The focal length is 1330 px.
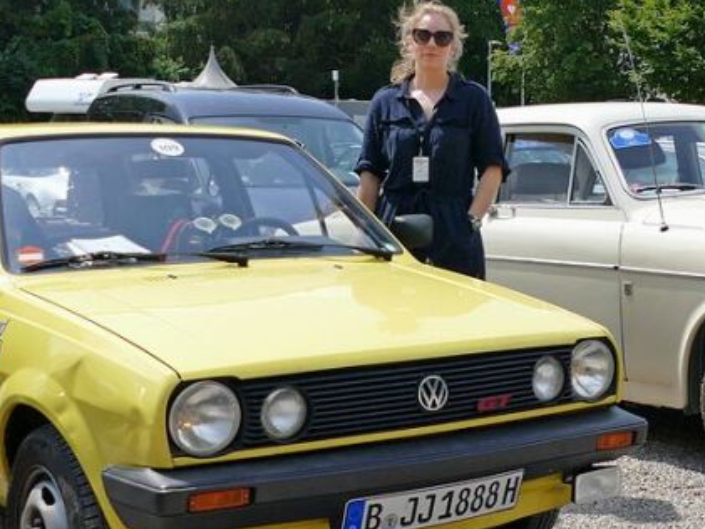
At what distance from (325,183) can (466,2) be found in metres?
53.0

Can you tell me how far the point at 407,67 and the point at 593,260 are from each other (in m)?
1.35

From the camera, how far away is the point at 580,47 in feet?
166

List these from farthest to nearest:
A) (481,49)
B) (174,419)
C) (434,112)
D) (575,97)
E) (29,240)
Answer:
(481,49) → (575,97) → (434,112) → (29,240) → (174,419)

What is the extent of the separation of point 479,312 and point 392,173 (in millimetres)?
1727

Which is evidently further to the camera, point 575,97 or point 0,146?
point 575,97

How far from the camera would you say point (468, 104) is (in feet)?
19.3

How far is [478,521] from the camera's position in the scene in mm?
4032

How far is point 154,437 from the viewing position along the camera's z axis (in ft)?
11.6

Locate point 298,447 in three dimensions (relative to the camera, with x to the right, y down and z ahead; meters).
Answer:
(-0.15, 0.51, 3.73)

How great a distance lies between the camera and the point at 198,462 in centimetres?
359

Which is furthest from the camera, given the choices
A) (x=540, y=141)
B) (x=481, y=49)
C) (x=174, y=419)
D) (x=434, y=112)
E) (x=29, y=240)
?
(x=481, y=49)

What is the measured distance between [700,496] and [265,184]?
2317mm

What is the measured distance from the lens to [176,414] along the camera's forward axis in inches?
140

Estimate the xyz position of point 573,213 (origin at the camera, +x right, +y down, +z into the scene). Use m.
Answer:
(1.13, -0.26, 6.77)

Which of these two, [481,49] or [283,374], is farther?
[481,49]

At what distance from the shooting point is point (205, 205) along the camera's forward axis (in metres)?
4.89

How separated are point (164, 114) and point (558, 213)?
505cm

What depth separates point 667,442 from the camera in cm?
671

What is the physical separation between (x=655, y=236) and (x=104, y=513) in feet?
11.0

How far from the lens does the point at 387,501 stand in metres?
3.80

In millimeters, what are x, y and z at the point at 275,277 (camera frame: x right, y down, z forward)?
(-256, 42, 4505)

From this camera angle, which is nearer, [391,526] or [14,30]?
[391,526]
